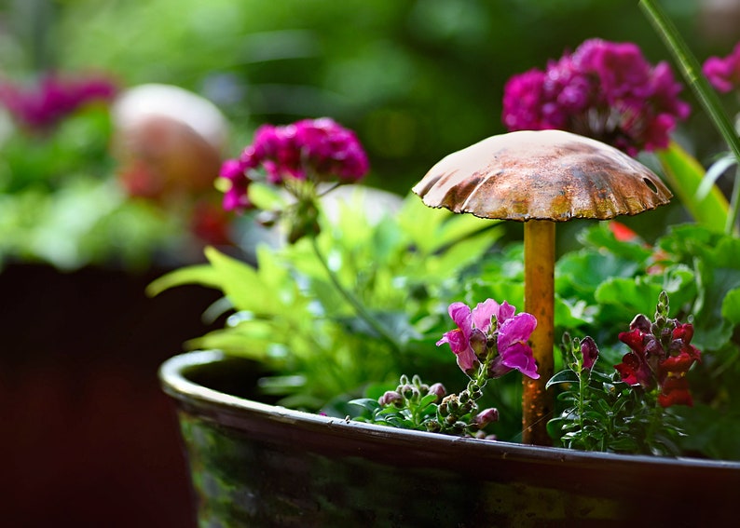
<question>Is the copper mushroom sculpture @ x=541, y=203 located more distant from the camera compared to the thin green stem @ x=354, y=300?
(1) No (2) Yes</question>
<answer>1</answer>
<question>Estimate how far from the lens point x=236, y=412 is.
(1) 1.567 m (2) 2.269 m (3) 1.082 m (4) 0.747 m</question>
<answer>4</answer>
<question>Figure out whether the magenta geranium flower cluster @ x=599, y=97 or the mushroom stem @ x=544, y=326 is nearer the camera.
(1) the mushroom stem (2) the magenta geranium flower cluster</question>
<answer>1</answer>
